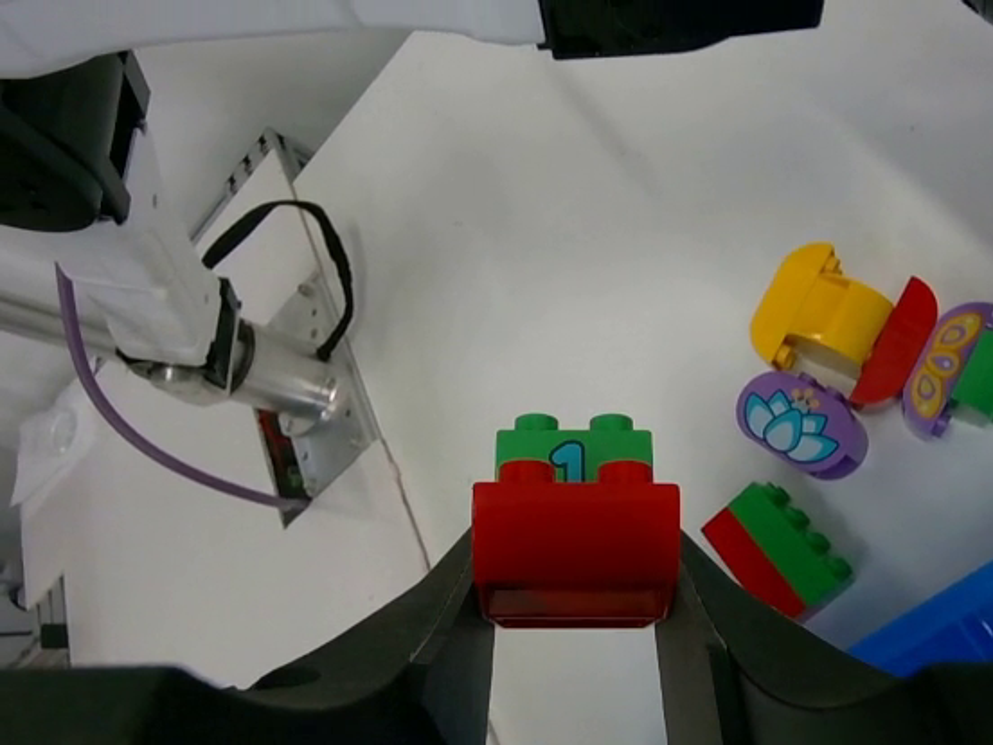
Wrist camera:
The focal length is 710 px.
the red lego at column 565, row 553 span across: 3.2 centimetres
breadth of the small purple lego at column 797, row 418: 3.9 centimetres
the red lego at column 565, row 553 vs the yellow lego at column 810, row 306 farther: the yellow lego
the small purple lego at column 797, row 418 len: 6.6 centimetres
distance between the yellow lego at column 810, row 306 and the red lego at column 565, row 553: 26.0 centimetres
